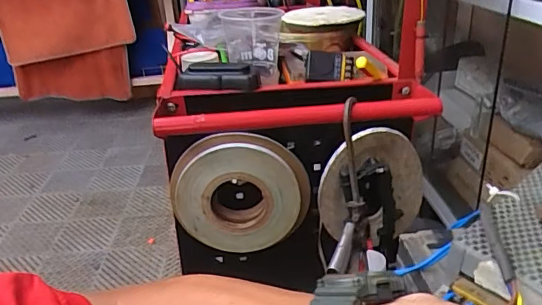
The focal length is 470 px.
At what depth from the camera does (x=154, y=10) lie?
6.409 ft

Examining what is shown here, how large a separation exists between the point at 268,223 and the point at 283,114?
17.1cm

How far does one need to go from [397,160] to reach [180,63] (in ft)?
1.102

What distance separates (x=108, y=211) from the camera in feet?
5.489

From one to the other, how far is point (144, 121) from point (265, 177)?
5.928ft

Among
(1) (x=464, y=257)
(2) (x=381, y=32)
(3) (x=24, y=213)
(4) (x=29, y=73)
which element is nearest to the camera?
(1) (x=464, y=257)

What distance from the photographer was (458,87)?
1299 mm

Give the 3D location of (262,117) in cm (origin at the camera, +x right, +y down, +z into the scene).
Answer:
(-1.0, -4.0, 54.7)

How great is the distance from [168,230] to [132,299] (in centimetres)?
125.5

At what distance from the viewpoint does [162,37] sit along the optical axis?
2.049m

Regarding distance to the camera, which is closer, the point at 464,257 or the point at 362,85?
the point at 464,257

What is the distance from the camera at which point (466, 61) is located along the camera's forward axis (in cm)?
124.7

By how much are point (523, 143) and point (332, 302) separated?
2.579 ft

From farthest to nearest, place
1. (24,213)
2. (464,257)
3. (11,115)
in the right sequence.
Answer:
(11,115) → (24,213) → (464,257)

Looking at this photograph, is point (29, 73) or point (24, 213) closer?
point (24, 213)

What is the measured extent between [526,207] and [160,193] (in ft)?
4.933

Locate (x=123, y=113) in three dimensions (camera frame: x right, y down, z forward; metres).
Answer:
(-0.739, -0.194, 2.354)

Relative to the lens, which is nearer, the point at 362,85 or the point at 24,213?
the point at 362,85

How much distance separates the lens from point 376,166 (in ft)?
2.099

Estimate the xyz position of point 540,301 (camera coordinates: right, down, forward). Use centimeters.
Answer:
(17.4, 9.7, 30.3)

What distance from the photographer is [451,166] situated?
1066mm

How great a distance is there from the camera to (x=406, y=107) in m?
0.558

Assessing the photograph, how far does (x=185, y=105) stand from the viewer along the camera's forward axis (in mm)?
616
